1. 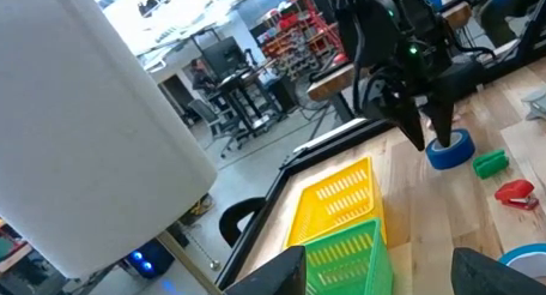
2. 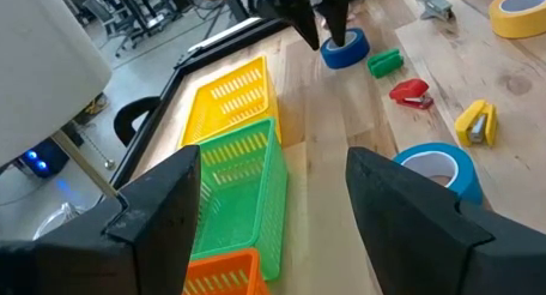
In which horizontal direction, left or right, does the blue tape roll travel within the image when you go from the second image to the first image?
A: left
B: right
B: right
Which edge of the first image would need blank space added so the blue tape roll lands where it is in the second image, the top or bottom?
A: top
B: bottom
B: bottom
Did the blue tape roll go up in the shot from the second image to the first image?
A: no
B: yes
A: no
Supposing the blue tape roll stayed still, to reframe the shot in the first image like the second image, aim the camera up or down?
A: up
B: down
B: down
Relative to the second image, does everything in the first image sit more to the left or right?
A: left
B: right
B: right
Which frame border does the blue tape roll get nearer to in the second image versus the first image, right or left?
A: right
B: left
B: left
